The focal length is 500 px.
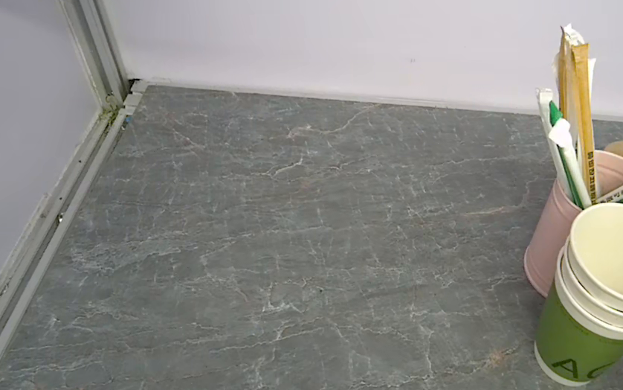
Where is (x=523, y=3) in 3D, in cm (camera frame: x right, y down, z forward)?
(27.3, -22.8, 62.1)

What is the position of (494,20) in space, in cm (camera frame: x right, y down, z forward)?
(24.0, -21.2, 63.9)

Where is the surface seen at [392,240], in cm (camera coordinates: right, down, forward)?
(8.9, 4.6, 52.5)

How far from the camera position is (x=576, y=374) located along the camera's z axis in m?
0.386

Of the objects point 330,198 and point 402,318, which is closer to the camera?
point 402,318

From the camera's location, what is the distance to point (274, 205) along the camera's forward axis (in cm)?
56.6

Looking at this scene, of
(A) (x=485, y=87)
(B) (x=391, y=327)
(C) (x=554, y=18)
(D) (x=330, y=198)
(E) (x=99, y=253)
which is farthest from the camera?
(A) (x=485, y=87)

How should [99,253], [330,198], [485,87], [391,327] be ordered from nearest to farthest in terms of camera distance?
[391,327] < [99,253] < [330,198] < [485,87]

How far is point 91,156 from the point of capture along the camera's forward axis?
64.4cm

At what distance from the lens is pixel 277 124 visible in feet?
2.182

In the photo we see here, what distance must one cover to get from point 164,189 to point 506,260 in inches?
14.90

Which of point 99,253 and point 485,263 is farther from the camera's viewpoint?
point 99,253

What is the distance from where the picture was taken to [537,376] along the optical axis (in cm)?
40.9

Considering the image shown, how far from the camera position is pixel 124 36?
72.6 centimetres

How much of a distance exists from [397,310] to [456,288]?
2.59 inches

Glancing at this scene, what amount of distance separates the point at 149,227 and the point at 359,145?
10.01 inches

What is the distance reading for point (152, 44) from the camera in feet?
2.389

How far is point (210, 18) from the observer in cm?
69.5

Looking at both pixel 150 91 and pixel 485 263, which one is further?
pixel 150 91

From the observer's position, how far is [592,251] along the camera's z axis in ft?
1.161

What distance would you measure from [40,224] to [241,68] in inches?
11.90

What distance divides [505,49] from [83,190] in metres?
0.537

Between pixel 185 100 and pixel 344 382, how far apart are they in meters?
0.428
